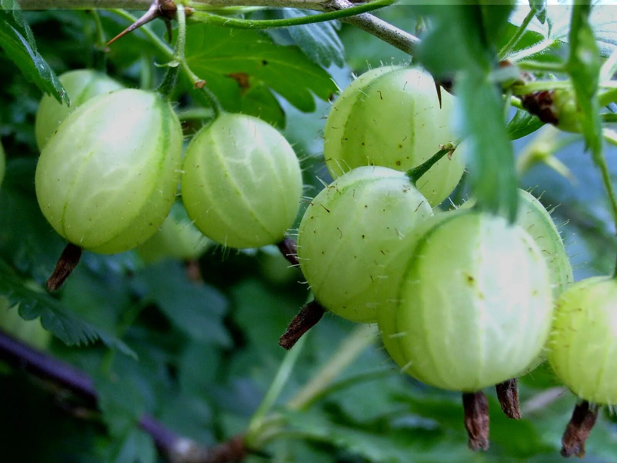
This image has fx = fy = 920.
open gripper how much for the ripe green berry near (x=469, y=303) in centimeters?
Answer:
1.9cm
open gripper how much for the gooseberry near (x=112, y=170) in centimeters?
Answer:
1.7cm
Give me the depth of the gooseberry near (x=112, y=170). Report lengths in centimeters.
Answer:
11.1cm
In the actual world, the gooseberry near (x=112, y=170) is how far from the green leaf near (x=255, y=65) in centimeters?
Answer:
3.8cm
